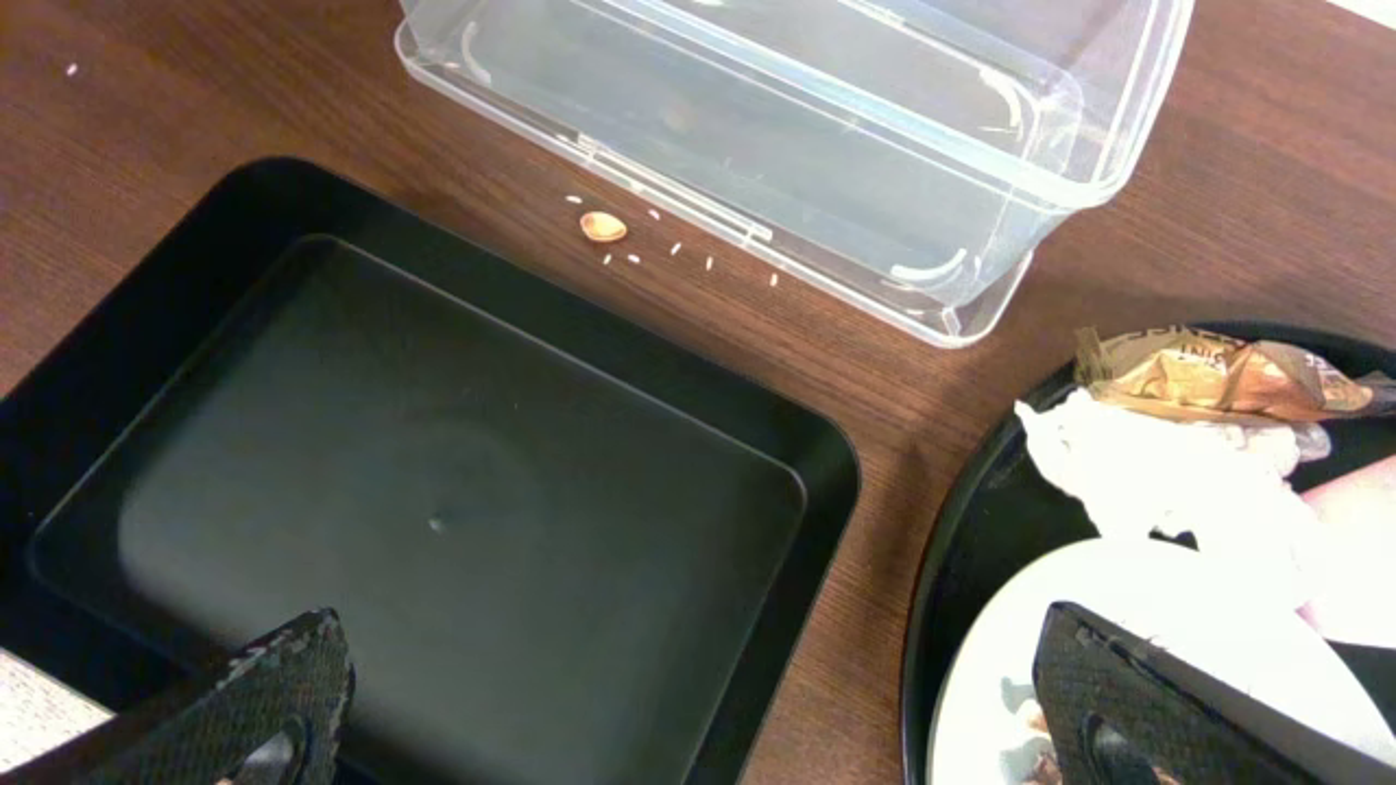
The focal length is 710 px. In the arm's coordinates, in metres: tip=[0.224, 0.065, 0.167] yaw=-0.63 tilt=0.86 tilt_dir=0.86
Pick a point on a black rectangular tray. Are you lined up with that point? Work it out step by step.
Black rectangular tray: at (341, 424)
Where the gripper would land if lowered straight down: (651, 673)
Offset right in the picture ≈ -0.125 m
Offset up in the picture ≈ 0.091 m
Picture right, in the arm's axes = (cos(yaw), sin(yaw)) = (cos(-0.63), sin(-0.63)) = (0.808, -0.589)
Picture up, in the arm's axes = (-sin(yaw), cos(yaw)) = (0.589, 0.808)
Move = offset right × picture right + offset up × picture up = -0.125 × (0.808, -0.589) + 0.091 × (0.589, 0.808) = (-0.047, 0.147) m
Target = tip + move = (0.224, 0.065) + (-0.047, 0.147) = (0.177, 0.212) m
Length of the move = √((-0.047)² + 0.147²) = 0.154 m
Lined up (within 0.02 m)? 0.154 ≥ 0.02, so no
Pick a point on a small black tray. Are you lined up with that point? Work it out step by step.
Small black tray: at (1011, 520)
Where the gripper would land if lowered straight down: (651, 673)
Offset right in the picture ≈ 0.147 m
Offset up in the picture ≈ 0.060 m
Picture right, in the arm's axes = (cos(yaw), sin(yaw)) = (cos(-0.63), sin(-0.63)) = (0.808, -0.589)
Picture up, in the arm's axes = (-sin(yaw), cos(yaw)) = (0.589, 0.808)
Move = offset right × picture right + offset up × picture up = 0.147 × (0.808, -0.589) + 0.060 × (0.589, 0.808) = (0.154, -0.038) m
Target = tip + move = (0.224, 0.065) + (0.154, -0.038) = (0.378, 0.027) m
Length of the move = √(0.154² + (-0.038)²) = 0.159 m
Lined up (within 0.02 m)? 0.159 ≥ 0.02, so no
